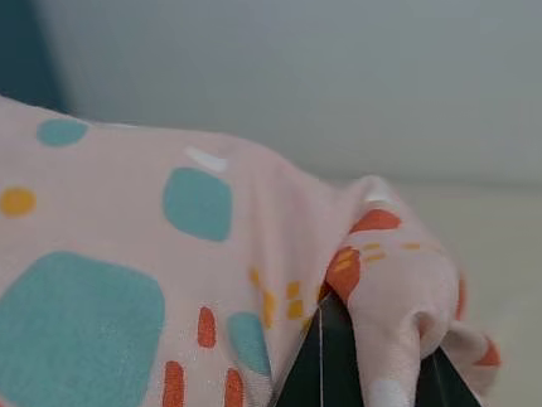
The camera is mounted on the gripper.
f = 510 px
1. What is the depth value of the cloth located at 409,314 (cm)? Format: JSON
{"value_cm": 7.4}
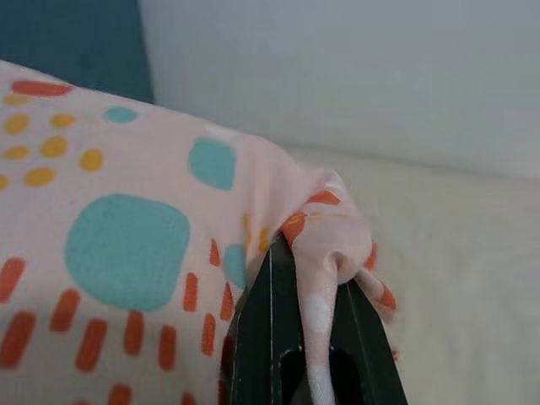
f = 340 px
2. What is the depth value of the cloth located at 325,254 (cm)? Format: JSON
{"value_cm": 7.5}
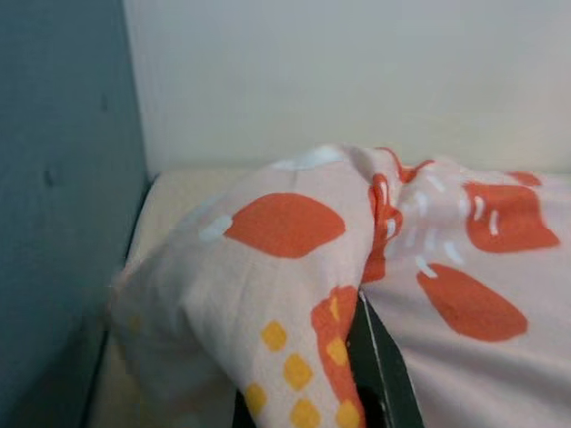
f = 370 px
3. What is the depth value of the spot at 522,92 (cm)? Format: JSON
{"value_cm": 84.7}
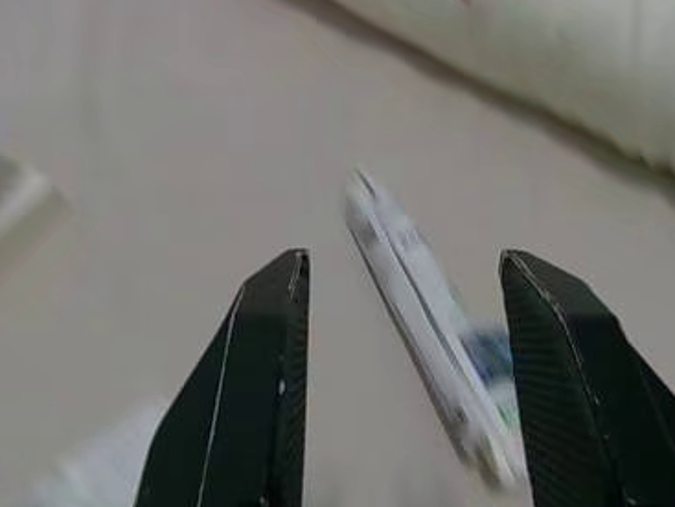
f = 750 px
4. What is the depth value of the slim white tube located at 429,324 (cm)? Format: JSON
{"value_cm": 30.4}
